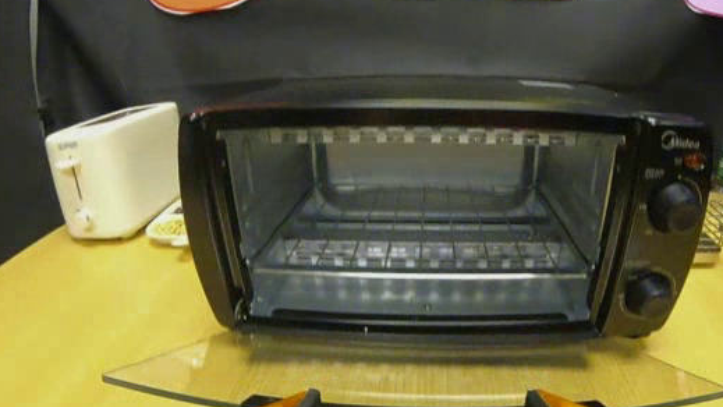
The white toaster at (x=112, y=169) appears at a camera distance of 47 centimetres.
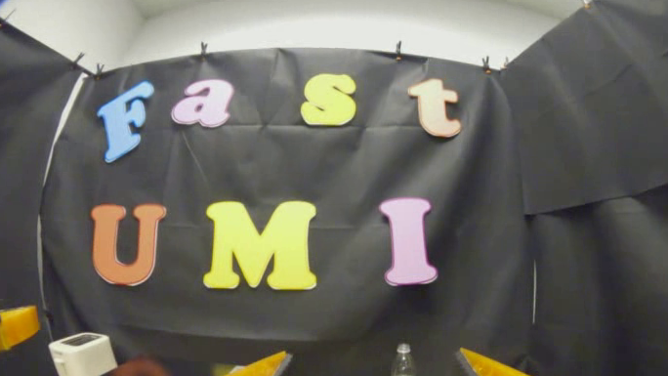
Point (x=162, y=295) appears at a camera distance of 85 centimetres.
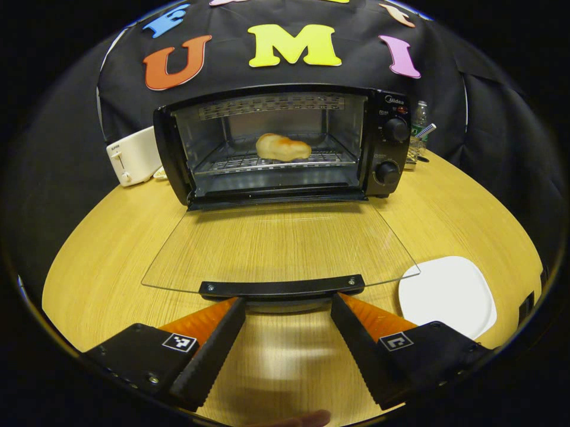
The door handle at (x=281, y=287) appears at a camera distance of 14 centimetres.
